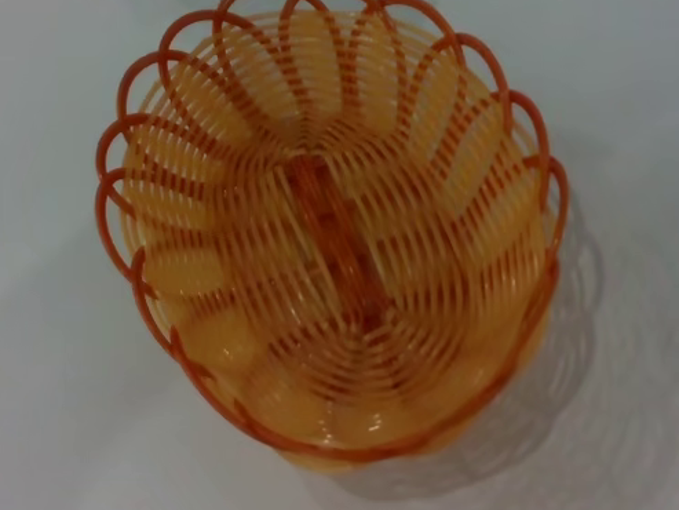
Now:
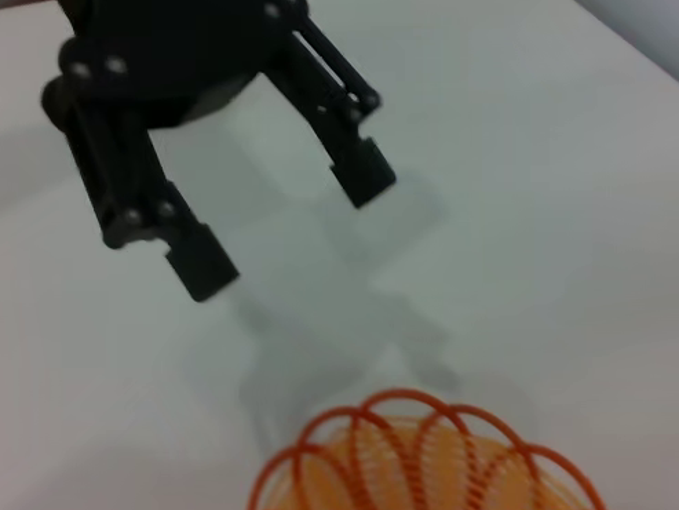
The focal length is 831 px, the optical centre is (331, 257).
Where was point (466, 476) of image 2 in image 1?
[335, 54]
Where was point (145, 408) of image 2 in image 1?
[50, 100]
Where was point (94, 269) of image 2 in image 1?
out of view
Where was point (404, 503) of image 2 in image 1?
[284, 97]
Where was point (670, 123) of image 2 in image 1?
out of view
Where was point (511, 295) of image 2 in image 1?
out of view
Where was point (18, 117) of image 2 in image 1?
out of view
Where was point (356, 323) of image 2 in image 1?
out of view
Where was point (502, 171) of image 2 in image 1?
out of view
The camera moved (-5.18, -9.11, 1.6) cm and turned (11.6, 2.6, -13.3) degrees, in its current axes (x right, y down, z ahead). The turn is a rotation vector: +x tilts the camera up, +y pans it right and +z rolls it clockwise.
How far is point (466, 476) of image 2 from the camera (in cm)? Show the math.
Same point in image 1: (335, 54)
Lens distortion: small
Corrected for the turn = (335, 54) rotated by (-11.6, -2.6, 13.3) degrees = (324, 227)
Disparity in y = 227 - 476 = -249 px
Pixels from centre = 227 - 257 = -30 px
Depth = (focal length * move down - pixels from centre * move ahead) / disparity = (831 * (-9.11) - (-30) * 1.6) / (-249) = (-7570.41 - (-48)) / (-249) = -7522.41 / (-249) = 30.2 cm
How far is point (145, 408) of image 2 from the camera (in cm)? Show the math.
Same point in image 1: (50, 100)
Lens distortion: small
Corrected for the turn = (50, 100) rotated by (-11.6, -2.6, 13.3) degrees = (39, 204)
Disparity in y = 204 - 408 = -204 px
Pixels from centre = 204 - 257 = -53 px
Depth = (focal length * move down - pixels from centre * move ahead) / disparity = (831 * (-9.11) - (-53) * 1.6) / (-204) = (-7570.41 - (-84.8)) / (-204) = -7485.61 / (-204) = 36.7 cm
